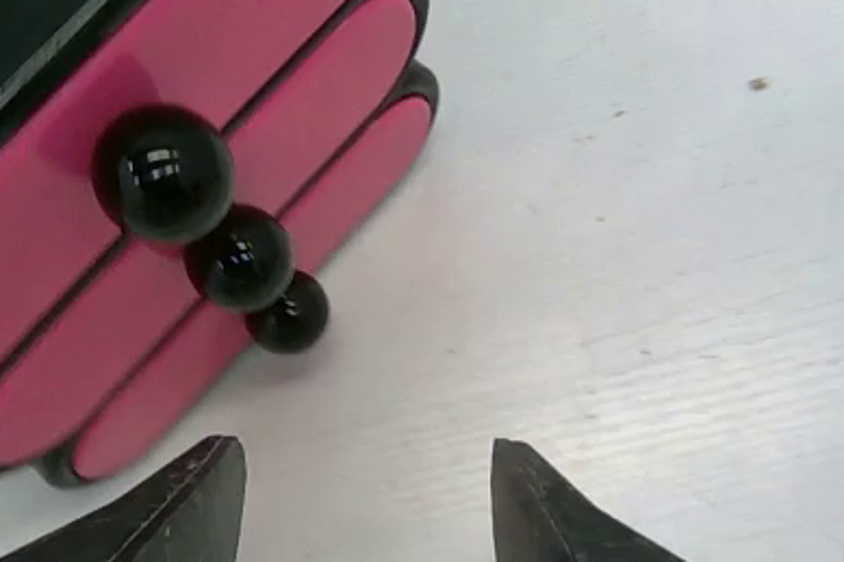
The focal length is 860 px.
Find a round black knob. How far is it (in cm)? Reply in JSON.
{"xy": [239, 265], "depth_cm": 25.0}
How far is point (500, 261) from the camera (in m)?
0.333
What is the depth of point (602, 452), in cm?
31.4
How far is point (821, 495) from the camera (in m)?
0.303
